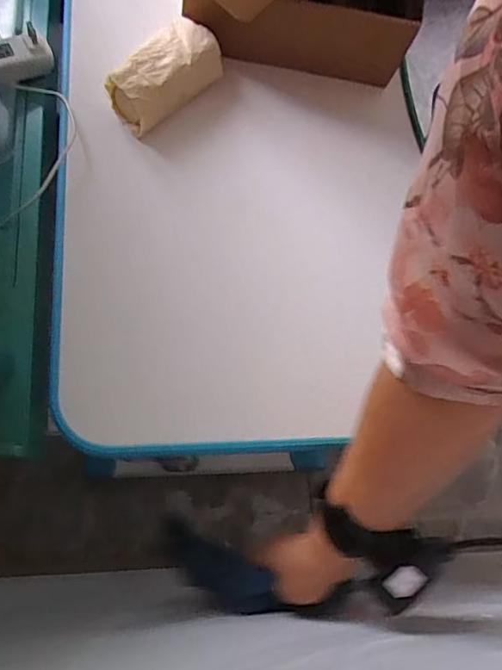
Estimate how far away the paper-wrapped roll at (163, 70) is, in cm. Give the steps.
Edge pixels: (114, 111), (214, 35)
Physical span: about 13.4 cm
Span in pixels = sqrt((214 - 114)^2 + (111 - 35)^2) = 126 px
Focal length: about 510 px
Distance from the camera = focal length * physical span / span in pixels = 510 * 13.4 / 126 = 54.2 cm
